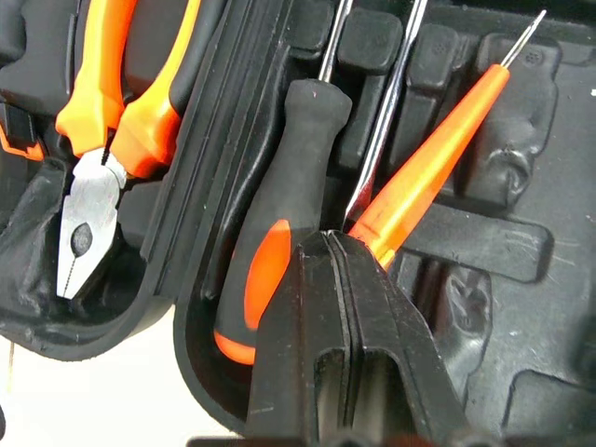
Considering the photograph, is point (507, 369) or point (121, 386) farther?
point (121, 386)

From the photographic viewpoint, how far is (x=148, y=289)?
0.111 metres

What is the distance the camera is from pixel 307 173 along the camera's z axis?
110 millimetres

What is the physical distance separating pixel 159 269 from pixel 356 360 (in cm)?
7.3

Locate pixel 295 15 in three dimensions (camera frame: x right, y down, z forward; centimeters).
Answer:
(-0.1, -6.9, 11.9)

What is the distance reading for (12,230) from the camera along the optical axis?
0.122 meters

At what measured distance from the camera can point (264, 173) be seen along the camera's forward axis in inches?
4.66

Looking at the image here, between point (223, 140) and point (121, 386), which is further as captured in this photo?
point (121, 386)

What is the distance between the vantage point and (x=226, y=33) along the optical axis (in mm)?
116

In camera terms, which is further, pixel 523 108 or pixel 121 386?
pixel 121 386

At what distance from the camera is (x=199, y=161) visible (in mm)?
113

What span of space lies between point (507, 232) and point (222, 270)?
0.091 m

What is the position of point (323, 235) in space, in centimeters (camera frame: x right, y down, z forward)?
(0.7, 0.3, 9.6)

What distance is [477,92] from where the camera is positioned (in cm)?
10.4

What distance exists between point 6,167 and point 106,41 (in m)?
0.055

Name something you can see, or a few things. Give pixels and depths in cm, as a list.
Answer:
- thin orange tester pen (439, 158): 10.1 cm
- black-and-orange screwdriver (288, 187): 10.9 cm

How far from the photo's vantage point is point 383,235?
0.326ft

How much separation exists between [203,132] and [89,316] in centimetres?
7.6
